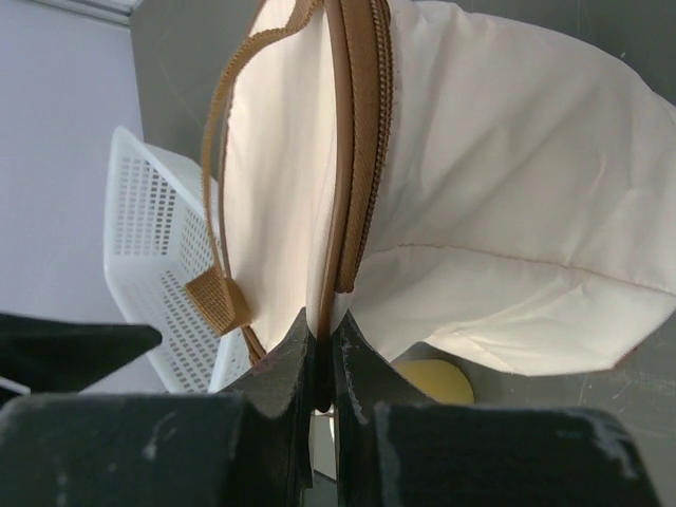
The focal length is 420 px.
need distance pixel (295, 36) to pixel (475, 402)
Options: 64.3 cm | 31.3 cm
31.3 cm
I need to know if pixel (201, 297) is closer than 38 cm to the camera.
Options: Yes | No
Yes
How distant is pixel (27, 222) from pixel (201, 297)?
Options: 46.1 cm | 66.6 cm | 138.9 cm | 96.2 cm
66.6 cm
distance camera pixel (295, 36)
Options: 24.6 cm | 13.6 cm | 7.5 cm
13.6 cm
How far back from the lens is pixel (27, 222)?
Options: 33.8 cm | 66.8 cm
66.8 cm
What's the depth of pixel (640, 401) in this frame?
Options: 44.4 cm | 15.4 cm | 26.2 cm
26.2 cm
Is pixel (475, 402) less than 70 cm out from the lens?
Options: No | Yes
Yes
